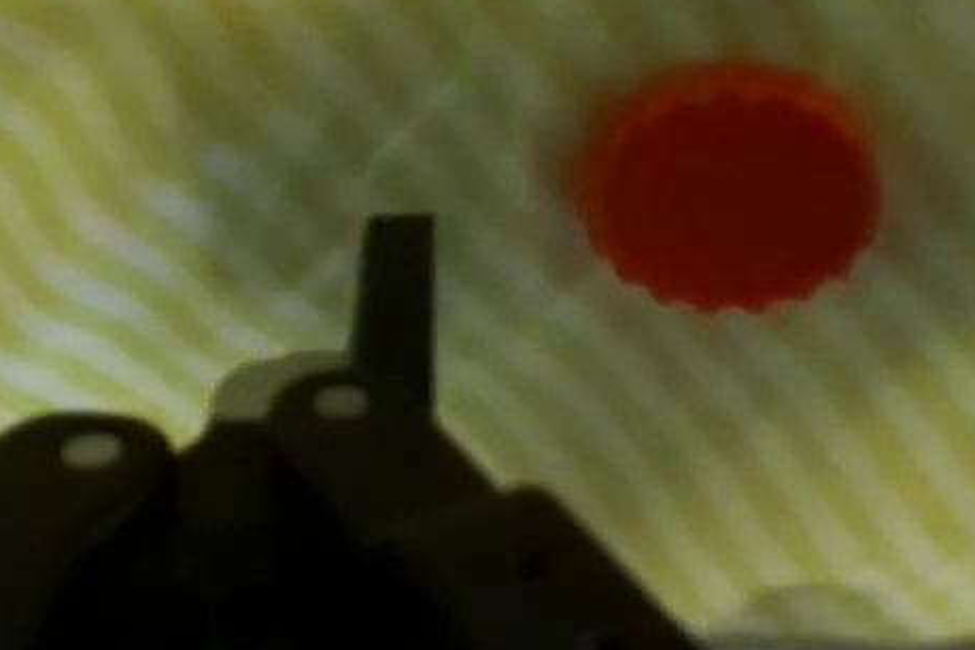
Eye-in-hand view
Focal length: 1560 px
Operator: Is the red-orange disc narrow enough for a 1 cm grip?
(a) Yes
(b) No
Robot: b
Operator: Which lateral direction should the red-orange disc be displaced in so that it is horizontally centred in the frame, the camera remaining stationary?
(a) left
(b) right
Robot: a
